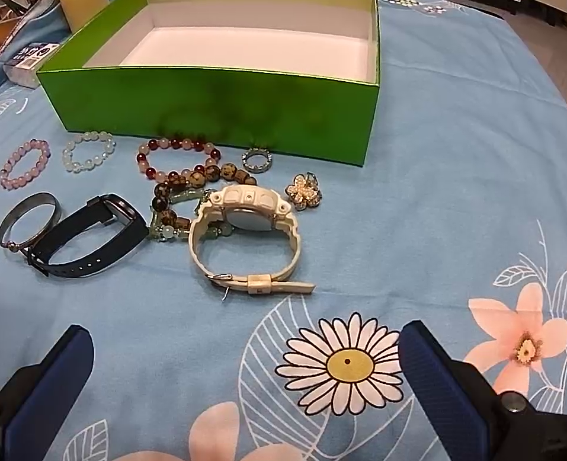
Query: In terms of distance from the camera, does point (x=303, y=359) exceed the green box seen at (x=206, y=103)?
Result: no
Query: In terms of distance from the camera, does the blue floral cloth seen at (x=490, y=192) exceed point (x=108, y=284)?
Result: yes
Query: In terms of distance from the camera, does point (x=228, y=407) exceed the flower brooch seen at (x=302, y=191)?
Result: no
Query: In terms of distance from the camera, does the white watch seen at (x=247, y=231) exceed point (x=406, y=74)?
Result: no
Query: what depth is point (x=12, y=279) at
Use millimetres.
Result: 211 millimetres
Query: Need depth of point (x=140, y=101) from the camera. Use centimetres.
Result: 24.9 centimetres
